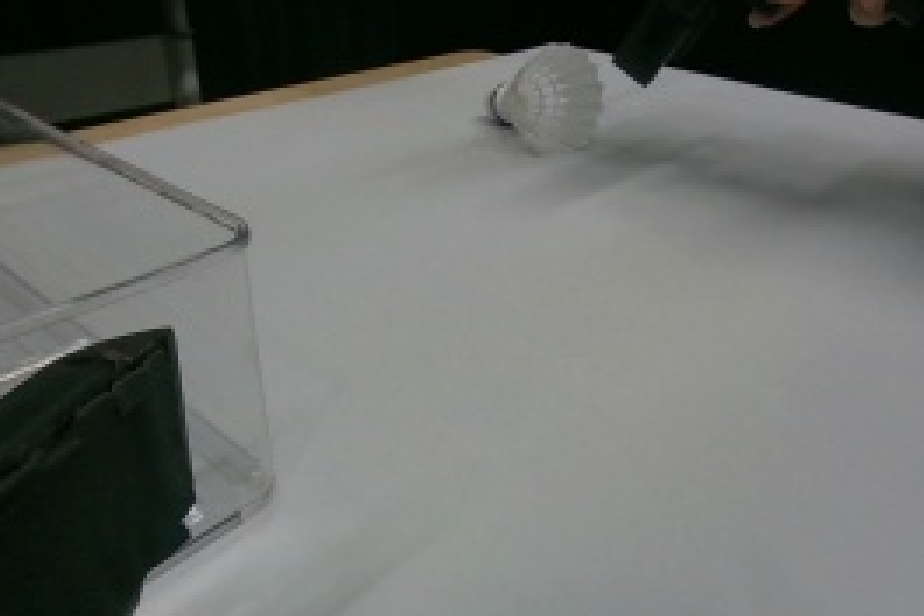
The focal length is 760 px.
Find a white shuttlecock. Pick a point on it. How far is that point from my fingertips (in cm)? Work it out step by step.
Where the fingertips would meet: at (555, 383), depth ≈ 11.4 cm
White shuttlecock: at (547, 99), depth ≈ 46.5 cm
Ahead = object depth − fingertip depth = 46.5 − 11.4 = 35.1 cm
Right of the fingertips ≈ 2.5 cm
Down from the fingertips ≈ -15.0 cm
Distance = √(ahead² + right² + down²) = √(35.1² + 2.5² + (-15.0)²) = 38.3 cm
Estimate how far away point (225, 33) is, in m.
1.45
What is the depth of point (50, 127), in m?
0.22
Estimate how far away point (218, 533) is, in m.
0.20
